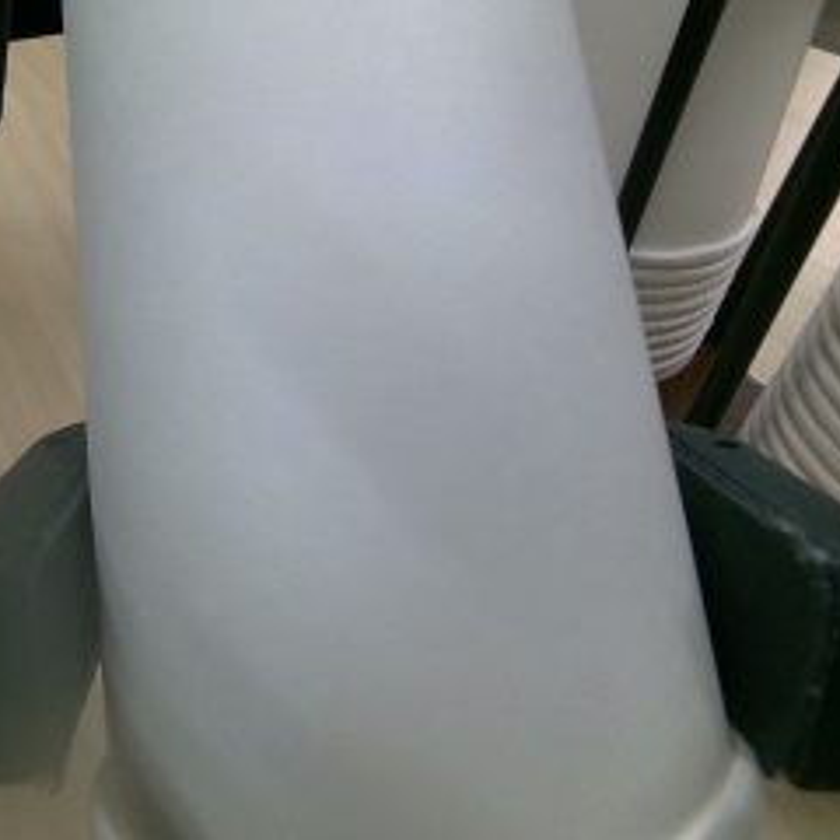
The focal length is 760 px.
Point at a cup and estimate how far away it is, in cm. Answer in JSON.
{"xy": [379, 435], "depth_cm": 6.2}
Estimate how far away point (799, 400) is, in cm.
15.2
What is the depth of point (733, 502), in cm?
7.4
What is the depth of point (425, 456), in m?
0.062
